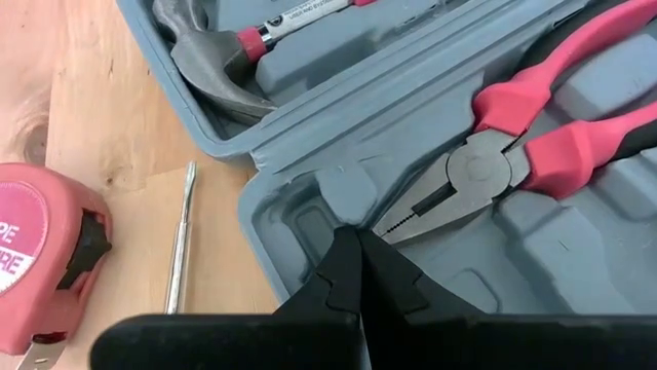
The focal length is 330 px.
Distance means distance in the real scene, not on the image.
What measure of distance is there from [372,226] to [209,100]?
0.077 meters

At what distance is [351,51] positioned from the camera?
132 mm

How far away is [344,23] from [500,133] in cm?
7.5

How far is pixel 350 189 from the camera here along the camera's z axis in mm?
107

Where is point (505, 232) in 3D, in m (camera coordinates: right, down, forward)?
(0.057, 0.014, 0.108)

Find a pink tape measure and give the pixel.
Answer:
[42,256]

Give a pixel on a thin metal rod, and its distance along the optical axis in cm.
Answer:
[184,236], 12.5 cm

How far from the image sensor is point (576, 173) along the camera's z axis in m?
0.103

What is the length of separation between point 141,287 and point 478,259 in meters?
0.118

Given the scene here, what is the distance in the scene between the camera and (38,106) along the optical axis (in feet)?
0.500

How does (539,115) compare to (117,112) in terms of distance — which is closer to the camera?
(539,115)

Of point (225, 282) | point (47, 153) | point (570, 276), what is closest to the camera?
point (570, 276)

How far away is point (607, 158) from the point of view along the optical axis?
10.5 centimetres

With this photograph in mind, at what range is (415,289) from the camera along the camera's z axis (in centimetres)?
6.6

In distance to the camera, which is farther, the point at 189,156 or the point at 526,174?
the point at 189,156

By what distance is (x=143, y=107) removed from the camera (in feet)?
0.487

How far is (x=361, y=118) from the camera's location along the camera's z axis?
4.34 inches

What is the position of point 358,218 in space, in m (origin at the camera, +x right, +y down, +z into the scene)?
(0.009, 0.009, 0.105)
